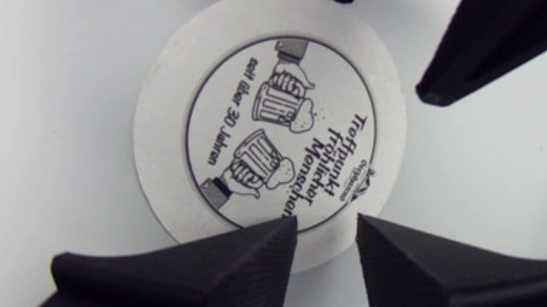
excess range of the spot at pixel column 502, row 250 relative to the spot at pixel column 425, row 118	2.8 cm
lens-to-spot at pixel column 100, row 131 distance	9.8 cm
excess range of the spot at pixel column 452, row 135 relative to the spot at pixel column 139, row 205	3.8 cm
